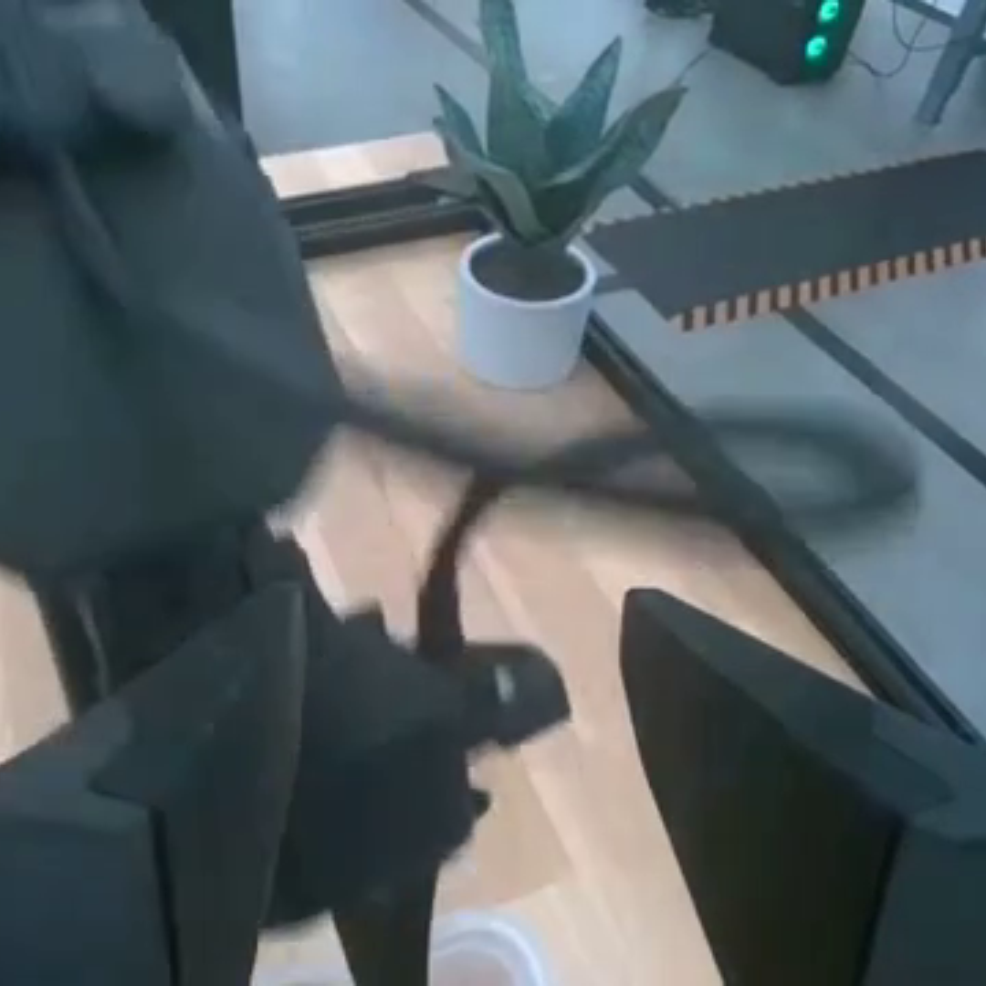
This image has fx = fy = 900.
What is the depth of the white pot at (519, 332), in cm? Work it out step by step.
Actual span ~ 8.8 cm
Edges: (459, 303), (583, 325)
Span in the image = sqrt((583 - 459)**2 + (325 - 303)**2) = 126 px
Distance = focal length * actual span / span in the image = 900 * 8.8 / 126 = 62.9 cm
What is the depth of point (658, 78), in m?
3.322
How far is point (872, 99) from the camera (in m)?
3.193
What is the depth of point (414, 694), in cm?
16.4
